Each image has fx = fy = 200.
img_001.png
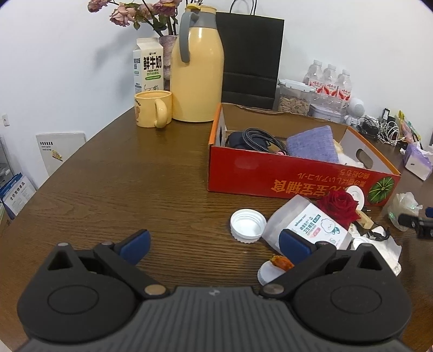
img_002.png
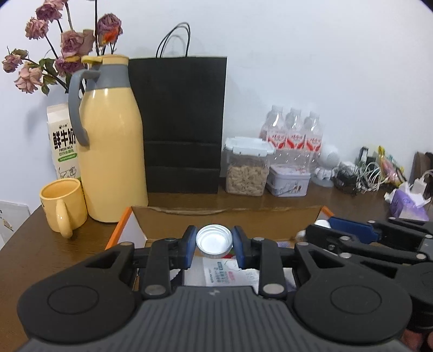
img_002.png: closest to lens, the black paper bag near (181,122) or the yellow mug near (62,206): the yellow mug
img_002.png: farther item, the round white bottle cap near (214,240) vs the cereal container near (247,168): the cereal container
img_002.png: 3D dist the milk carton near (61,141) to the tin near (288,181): 56 centimetres
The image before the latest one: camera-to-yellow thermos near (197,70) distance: 43 centimetres
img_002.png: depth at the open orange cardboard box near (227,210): 30 centimetres
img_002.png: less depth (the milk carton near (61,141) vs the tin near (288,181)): the milk carton
